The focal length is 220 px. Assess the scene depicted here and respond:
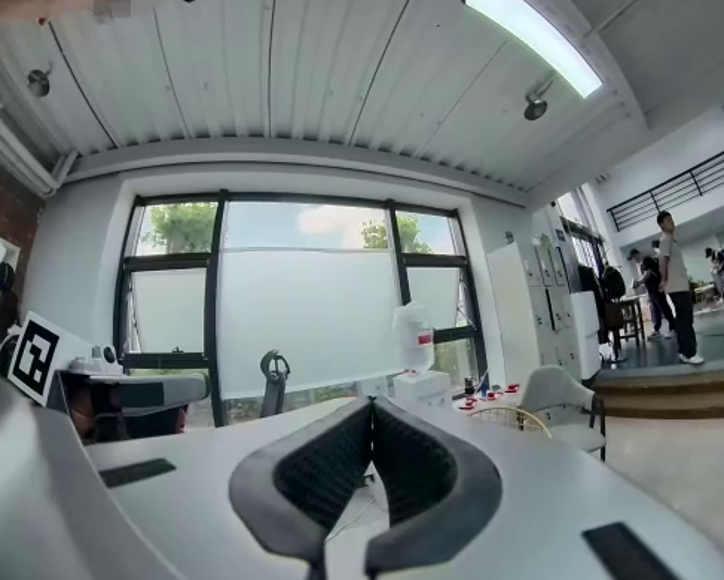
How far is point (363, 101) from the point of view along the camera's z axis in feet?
4.68

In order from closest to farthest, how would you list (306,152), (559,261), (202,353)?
(202,353), (306,152), (559,261)

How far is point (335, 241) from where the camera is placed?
82.98 inches

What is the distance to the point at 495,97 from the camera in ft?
4.25

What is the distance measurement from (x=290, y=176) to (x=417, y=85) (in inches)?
49.54

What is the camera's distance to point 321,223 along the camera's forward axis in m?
2.11

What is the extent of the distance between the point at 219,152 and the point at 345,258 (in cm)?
144.0

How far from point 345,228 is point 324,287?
63.9 centimetres

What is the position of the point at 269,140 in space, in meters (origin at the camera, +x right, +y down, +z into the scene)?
(-0.809, -1.280, 1.663)

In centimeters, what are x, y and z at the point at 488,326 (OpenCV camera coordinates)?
(134.3, 39.4, 216.8)

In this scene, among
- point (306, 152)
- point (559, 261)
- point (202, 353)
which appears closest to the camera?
point (202, 353)

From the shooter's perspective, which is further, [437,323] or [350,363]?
[437,323]

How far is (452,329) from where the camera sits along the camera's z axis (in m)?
2.22

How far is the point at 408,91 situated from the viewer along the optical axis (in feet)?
4.37

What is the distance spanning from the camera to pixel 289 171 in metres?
1.77

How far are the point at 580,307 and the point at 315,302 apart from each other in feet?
9.15

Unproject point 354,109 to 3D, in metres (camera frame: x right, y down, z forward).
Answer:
(-0.077, -1.421, 1.487)

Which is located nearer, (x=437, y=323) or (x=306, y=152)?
(x=306, y=152)

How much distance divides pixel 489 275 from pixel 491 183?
4.072 ft

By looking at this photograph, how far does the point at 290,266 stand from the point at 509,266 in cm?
204.3

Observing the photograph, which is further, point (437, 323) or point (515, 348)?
point (437, 323)

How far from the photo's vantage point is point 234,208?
189.4cm

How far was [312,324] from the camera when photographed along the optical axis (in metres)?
1.90
